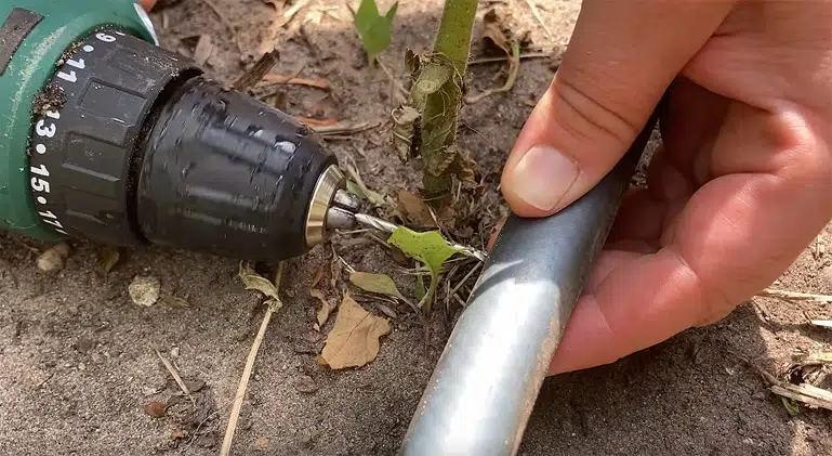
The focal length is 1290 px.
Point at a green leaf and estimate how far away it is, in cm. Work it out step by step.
Location: (425, 255)
Opposite edges: (403, 226), (430, 312)
Span in the image = √((430 - 403)² + (312 - 226)²) = 90 px
Physical span ≈ 2.2 cm
Distance = focal length · physical span / span in the image = 1290 · 2.2 / 90 = 31.5 cm
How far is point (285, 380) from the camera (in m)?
0.329
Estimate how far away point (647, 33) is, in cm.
29.4
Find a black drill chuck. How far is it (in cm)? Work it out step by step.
Location: (174, 158)
Opposite edges: (36, 108), (326, 210)
Span in the image = √((326 - 36)² + (210 - 108)²) = 307 px
Physical span ≈ 7.4 cm
Distance = focal length · physical span / span in the image = 1290 · 7.4 / 307 = 31.1 cm
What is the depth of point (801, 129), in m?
0.304
